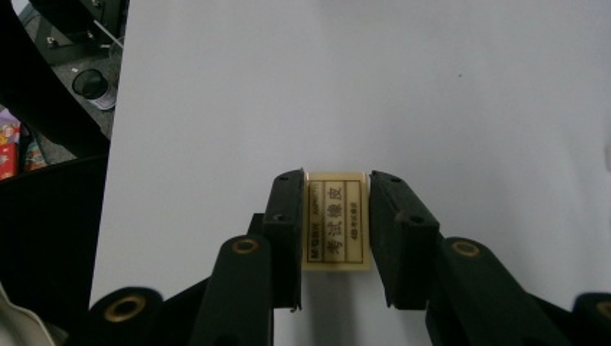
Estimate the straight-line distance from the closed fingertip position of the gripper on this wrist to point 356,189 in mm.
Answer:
26

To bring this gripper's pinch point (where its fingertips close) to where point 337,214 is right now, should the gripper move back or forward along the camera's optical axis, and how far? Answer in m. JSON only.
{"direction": "back", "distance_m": 0.027}

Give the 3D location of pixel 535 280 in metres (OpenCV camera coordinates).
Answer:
(0.080, 0.037, 0.108)

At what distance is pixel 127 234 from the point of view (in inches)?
5.16

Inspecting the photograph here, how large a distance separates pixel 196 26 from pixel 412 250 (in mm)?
158

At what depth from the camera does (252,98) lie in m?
0.146

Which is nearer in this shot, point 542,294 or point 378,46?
point 542,294

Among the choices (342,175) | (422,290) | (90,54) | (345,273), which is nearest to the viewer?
(422,290)

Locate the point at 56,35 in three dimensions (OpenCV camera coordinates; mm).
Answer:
(-947, -525, 1187)

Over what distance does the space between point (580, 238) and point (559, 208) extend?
12 millimetres

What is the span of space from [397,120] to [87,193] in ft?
0.834

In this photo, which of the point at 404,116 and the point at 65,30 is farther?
the point at 65,30

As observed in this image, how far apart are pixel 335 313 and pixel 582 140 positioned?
0.385ft

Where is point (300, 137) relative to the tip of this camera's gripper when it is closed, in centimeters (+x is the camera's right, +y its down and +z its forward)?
(-1.1, -2.2, 2.4)

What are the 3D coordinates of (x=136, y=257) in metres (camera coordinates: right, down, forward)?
(-0.069, 0.035, 0.127)

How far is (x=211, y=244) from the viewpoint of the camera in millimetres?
125

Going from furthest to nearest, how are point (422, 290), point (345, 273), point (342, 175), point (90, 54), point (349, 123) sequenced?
point (90, 54) > point (349, 123) > point (345, 273) > point (342, 175) > point (422, 290)

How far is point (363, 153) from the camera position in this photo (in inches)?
5.14

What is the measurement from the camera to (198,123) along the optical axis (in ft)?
0.476

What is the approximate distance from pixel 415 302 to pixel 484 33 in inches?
5.21

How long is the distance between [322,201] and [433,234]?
3.2 centimetres

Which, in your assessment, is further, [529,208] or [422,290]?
[529,208]

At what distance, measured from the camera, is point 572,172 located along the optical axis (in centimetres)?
11.9

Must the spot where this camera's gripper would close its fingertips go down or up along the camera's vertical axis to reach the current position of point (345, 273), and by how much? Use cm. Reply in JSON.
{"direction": "down", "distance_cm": 3.1}

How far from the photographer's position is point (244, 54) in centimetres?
15.5

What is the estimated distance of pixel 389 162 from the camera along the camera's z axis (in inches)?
5.04

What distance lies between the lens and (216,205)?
13.1 cm
